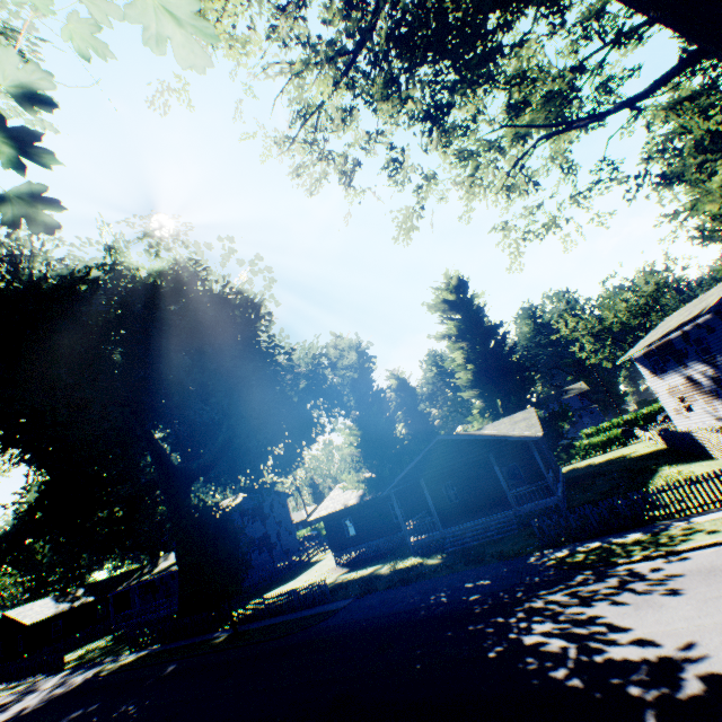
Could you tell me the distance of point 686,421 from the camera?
1180 inches

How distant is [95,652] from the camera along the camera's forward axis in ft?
113

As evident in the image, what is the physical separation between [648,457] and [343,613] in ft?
86.4

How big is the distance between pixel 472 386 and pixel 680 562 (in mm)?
29460

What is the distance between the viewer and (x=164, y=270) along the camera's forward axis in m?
25.5

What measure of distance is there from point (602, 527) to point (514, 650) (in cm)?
846

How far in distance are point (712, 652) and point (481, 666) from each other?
4.86 metres

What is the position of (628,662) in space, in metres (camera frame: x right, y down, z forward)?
(5.51, 6.21, 7.43)

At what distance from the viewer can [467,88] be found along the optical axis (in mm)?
6590

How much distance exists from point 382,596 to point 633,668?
1295cm

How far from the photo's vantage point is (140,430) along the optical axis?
25031 millimetres

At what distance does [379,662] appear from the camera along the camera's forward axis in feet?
37.4

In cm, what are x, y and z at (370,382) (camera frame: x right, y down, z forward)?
(95, 219, 3588)

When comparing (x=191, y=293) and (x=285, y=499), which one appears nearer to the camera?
(x=191, y=293)

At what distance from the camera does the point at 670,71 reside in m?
4.88

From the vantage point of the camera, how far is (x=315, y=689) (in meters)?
11.2

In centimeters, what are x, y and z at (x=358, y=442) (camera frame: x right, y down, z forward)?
(-27, 790, 3488)

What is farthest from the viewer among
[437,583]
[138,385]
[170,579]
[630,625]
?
[170,579]

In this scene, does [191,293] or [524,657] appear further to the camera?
[191,293]

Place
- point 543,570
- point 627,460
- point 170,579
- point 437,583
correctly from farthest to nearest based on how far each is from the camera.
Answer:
point 170,579, point 627,460, point 437,583, point 543,570

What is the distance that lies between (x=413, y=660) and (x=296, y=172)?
14.9m

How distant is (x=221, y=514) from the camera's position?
2181cm

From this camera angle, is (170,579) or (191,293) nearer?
(191,293)
